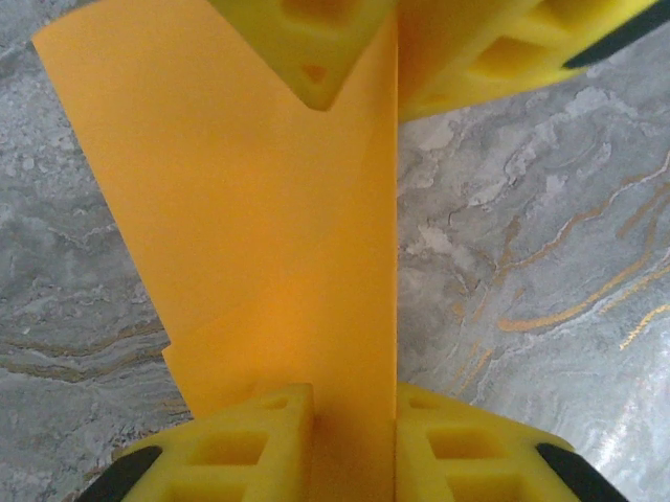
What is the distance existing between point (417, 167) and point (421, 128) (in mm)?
12

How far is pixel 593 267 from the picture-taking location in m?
0.105

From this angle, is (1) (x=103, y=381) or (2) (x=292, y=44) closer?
(2) (x=292, y=44)

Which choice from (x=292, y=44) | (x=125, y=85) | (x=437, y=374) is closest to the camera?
(x=292, y=44)

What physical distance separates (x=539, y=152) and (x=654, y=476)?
8.3cm

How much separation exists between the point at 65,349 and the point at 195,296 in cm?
3.8

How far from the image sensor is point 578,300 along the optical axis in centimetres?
10.3

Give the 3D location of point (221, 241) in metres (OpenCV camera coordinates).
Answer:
(-0.033, -0.003, 0.113)

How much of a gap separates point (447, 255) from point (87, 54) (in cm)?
12.8

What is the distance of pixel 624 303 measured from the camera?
0.102m

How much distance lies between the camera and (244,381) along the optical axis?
0.104 m

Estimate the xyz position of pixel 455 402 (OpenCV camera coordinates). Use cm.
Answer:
(2.2, 2.9, 7.7)

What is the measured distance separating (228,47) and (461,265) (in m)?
0.092

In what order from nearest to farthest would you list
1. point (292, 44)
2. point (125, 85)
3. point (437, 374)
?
point (292, 44)
point (437, 374)
point (125, 85)

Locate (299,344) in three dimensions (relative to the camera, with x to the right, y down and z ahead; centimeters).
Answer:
(-1.0, 2.3, 10.2)

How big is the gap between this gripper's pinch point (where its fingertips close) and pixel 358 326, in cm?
1.8

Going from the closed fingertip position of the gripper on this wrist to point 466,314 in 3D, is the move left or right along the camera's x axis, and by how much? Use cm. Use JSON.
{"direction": "right", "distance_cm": 3.1}

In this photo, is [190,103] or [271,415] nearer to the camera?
[271,415]

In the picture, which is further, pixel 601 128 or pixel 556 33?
pixel 601 128

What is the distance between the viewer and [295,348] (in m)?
0.102

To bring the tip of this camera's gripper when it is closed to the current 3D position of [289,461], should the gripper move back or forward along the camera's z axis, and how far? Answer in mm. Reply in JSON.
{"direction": "back", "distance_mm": 33}

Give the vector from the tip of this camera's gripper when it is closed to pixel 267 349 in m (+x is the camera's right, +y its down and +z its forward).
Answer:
(-0.020, -0.010, 0.012)

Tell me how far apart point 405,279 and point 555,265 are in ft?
0.128

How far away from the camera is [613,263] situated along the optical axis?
0.105m

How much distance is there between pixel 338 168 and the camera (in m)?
0.106

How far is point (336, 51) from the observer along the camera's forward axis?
6.2cm

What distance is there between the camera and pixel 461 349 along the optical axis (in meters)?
0.103
